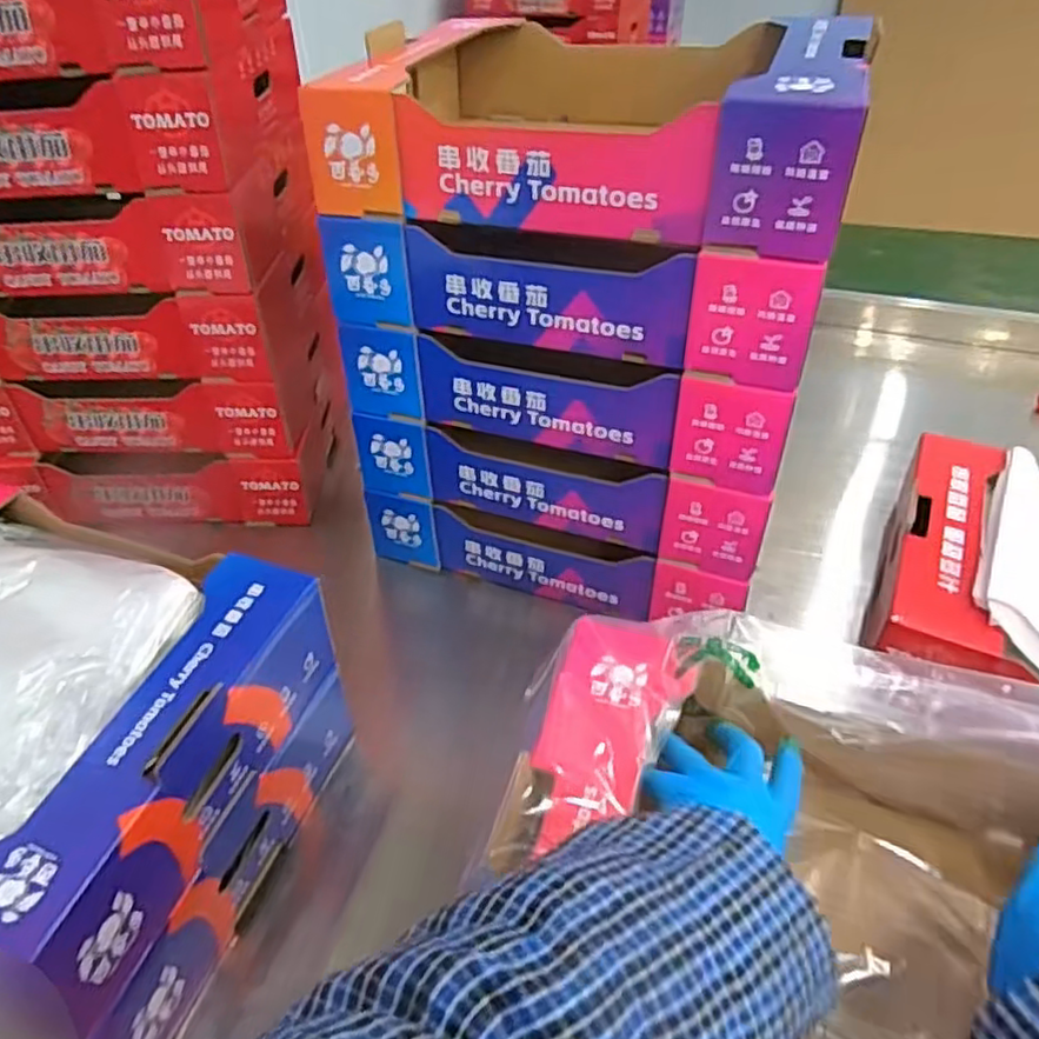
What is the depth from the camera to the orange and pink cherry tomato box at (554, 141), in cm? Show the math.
Edge pixels: (304, 137), (862, 137)
Physical span parallel to the image plane: about 46.9 cm
Apparent span = 862 - 304 = 558 px
Focal length: about 770 px
Depth = focal length * physical span / apparent span = 770 * 46.9 / 558 = 64.7 cm
